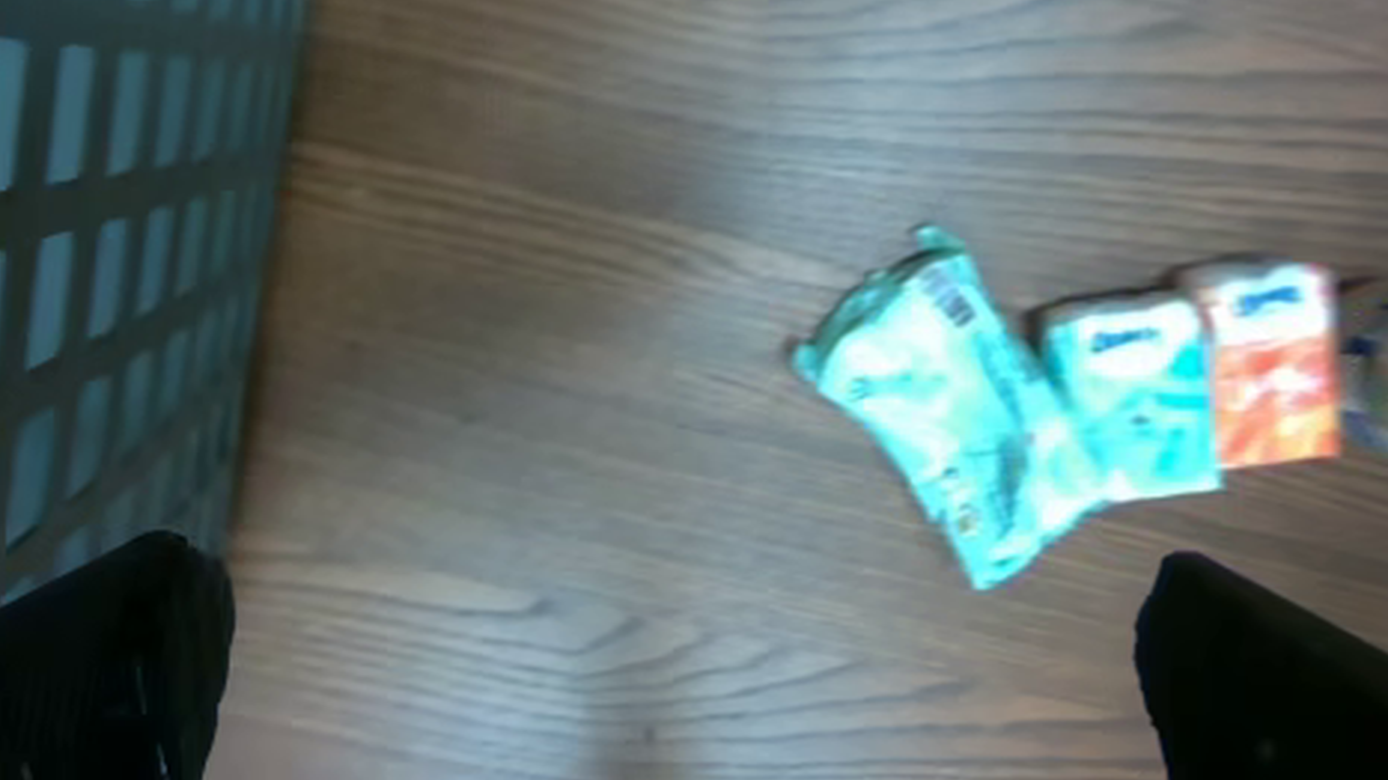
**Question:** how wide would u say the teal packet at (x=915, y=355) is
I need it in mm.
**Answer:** It measures about 65 millimetres.

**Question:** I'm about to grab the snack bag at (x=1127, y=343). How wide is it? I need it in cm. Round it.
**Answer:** I'd put it at 5 centimetres.

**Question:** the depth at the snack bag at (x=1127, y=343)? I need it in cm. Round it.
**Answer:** Maybe 36 centimetres.

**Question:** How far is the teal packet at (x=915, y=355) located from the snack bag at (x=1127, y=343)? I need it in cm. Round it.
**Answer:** Straight line: 8 centimetres.

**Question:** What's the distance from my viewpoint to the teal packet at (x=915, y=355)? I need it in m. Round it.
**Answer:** The depth is 0.36 metres.

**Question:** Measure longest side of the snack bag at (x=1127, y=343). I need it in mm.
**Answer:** Roughly 77 millimetres.

